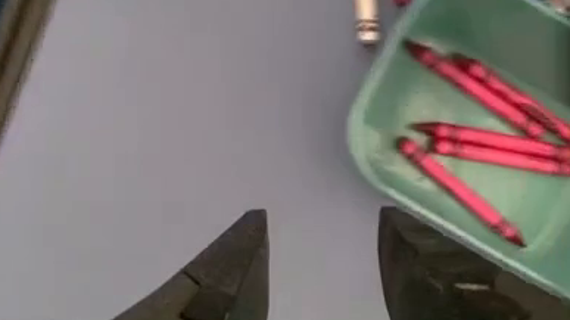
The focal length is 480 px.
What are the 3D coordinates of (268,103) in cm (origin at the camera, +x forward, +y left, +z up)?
(25.8, 0.9, 3.0)

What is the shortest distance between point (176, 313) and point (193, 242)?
19.6cm

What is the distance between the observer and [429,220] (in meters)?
0.23

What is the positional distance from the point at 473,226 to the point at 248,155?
0.416 feet

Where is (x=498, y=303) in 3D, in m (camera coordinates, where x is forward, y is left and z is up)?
(0.066, -0.029, -0.019)

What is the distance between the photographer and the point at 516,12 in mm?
217

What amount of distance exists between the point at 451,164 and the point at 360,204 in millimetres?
54

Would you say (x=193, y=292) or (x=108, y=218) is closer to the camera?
(x=193, y=292)

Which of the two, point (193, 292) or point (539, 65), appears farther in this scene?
point (539, 65)

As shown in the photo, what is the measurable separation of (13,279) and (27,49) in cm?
11.9

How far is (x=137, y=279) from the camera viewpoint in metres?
0.25

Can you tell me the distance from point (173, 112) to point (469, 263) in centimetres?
20.1

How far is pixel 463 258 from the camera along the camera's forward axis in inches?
3.15

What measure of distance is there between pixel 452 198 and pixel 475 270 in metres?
0.20

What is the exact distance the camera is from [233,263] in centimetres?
7.9

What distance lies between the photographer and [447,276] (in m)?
0.07

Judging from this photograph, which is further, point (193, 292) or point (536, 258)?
point (536, 258)

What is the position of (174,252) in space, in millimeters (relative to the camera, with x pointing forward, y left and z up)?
(254, 58, -49)

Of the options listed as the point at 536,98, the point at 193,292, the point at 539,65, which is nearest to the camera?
the point at 193,292

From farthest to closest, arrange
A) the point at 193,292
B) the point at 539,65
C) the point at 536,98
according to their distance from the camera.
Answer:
the point at 536,98
the point at 539,65
the point at 193,292

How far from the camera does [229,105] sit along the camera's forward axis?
0.26m

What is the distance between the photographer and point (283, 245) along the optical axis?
0.850 ft

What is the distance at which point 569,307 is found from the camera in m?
0.07
